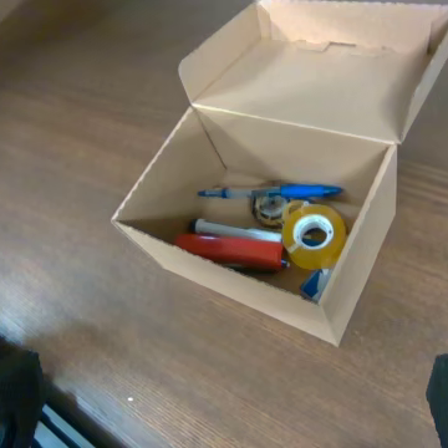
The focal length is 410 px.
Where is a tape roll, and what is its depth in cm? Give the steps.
Pixel: (314, 217)
Edges: (314, 204), (314, 269)
Span in pixels = 269 - 204 = 65 px
True span ≈ 5.8 cm
Depth = focal length × true span / span in pixels = 410 × 5.8 / 65 = 36.6 cm
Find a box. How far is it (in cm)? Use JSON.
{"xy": [309, 79], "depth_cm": 36.9}
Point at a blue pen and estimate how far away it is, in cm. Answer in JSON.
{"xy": [289, 191], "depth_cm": 38.4}
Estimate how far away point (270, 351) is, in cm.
34.3
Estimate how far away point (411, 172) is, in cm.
38.5
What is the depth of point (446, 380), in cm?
8.8
